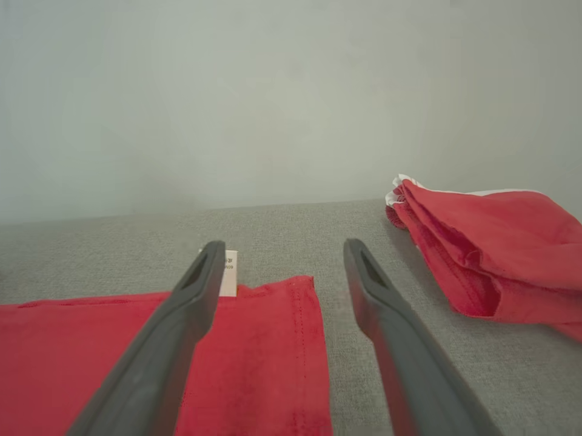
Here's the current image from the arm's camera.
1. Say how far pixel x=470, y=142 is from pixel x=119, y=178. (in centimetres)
56.7 cm
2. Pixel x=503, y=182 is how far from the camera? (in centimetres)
49.6 cm
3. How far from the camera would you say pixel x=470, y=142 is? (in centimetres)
46.7 cm
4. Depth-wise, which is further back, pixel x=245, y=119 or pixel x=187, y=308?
pixel x=245, y=119
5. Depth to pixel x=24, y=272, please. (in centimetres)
25.2 cm
